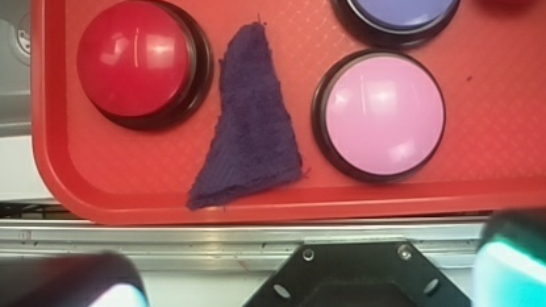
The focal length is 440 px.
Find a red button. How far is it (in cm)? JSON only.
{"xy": [134, 57], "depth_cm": 26.4}
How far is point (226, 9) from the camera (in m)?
0.305
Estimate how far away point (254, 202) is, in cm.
29.0
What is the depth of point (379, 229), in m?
0.299
